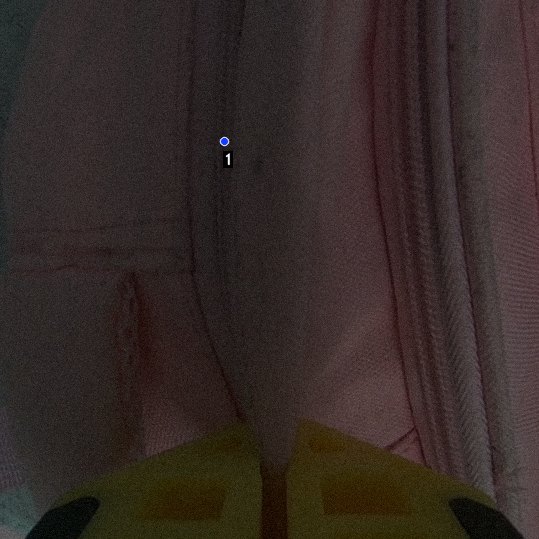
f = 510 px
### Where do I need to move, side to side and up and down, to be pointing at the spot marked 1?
0.8 centimeters left, 5.4 centimeters up

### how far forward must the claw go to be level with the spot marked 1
roughly 1.1 centimeters

